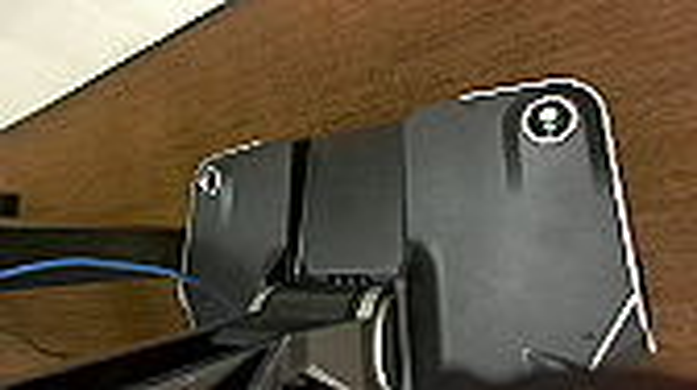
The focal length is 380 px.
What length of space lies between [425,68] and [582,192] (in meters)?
0.451

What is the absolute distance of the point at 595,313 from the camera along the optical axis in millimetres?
381

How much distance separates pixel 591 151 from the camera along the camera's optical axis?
0.407 meters

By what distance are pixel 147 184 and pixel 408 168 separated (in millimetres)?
936

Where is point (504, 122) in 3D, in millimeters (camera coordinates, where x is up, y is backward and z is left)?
(87, -452, -188)

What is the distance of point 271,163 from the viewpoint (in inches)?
24.61

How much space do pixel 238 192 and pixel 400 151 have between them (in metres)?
0.286

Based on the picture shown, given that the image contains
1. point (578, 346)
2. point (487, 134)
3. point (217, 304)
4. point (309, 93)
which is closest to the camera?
point (578, 346)

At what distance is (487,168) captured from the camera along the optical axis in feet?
1.482

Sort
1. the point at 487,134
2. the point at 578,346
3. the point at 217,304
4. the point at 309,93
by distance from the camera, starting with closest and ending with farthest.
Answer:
the point at 578,346, the point at 487,134, the point at 217,304, the point at 309,93

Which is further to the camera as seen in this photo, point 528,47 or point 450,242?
point 528,47

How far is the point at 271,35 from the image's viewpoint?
3.031ft

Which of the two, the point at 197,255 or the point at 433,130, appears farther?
the point at 197,255

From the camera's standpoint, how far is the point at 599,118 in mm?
409

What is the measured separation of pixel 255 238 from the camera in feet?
1.985

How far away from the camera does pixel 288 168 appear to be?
605 mm

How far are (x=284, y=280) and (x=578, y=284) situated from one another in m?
0.378

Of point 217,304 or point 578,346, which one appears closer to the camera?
point 578,346

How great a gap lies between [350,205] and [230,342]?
11.72 inches

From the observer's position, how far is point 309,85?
2.905 feet

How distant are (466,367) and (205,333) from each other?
281mm

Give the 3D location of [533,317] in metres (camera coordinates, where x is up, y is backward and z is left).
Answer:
(-0.133, -0.405, -0.200)

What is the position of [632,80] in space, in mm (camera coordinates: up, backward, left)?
(186, -610, -464)
